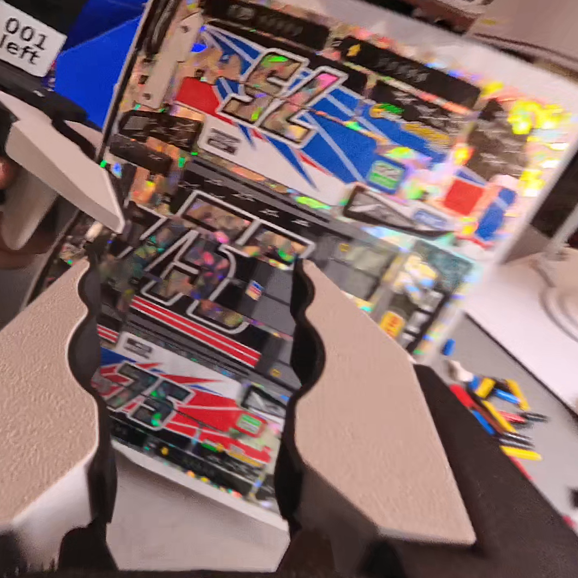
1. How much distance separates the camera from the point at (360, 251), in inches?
about 6.7 inches
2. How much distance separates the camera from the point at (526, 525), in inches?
about 2.7 inches
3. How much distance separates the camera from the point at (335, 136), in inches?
about 6.4 inches
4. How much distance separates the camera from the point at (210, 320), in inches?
about 6.8 inches
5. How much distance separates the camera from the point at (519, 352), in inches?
about 15.2 inches
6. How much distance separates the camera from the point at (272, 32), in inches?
about 6.2 inches
